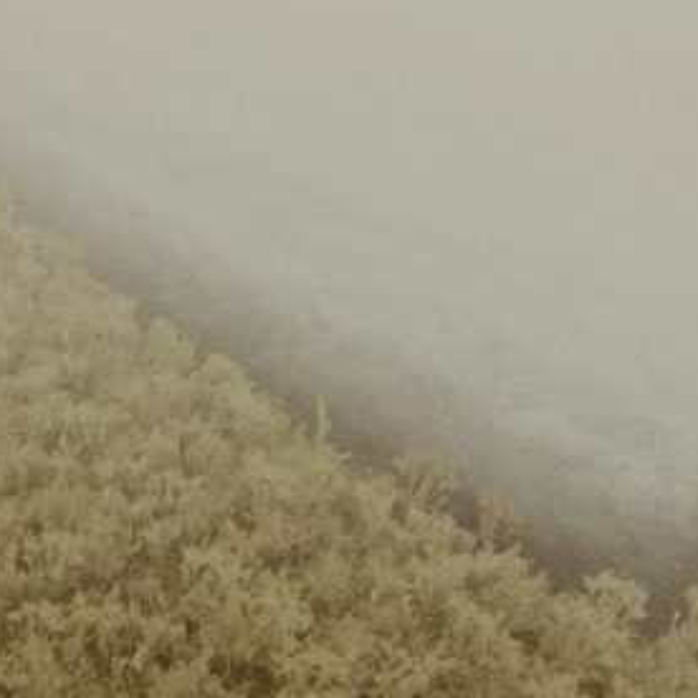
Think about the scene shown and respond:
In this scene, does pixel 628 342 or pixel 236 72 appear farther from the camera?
pixel 236 72

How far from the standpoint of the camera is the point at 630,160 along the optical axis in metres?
27.8

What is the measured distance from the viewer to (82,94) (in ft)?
57.2

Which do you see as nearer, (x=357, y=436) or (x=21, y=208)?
(x=357, y=436)

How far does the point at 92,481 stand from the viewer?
729 cm

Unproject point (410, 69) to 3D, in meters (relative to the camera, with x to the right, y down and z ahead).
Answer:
(2.25, -9.83, 31.37)

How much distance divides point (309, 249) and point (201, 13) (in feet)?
60.7

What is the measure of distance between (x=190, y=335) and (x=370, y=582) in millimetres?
4426

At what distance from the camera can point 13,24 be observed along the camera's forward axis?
2082 cm

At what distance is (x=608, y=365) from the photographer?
12874 mm

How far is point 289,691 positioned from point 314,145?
1545cm

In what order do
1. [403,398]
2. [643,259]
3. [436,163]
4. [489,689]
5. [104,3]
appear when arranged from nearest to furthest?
[489,689]
[403,398]
[643,259]
[436,163]
[104,3]

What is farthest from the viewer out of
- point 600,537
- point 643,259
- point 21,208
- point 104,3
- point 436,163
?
point 104,3

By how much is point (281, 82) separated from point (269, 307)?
1432 centimetres

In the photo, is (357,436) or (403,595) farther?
(357,436)

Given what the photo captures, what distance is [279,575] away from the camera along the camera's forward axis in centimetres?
652

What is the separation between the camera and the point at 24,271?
31.7 ft

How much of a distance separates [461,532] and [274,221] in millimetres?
7844

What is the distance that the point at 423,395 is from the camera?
406 inches

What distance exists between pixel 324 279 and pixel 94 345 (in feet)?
16.4

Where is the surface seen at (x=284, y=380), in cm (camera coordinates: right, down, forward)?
(-77, 43, 970)

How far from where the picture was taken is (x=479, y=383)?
36.3 feet
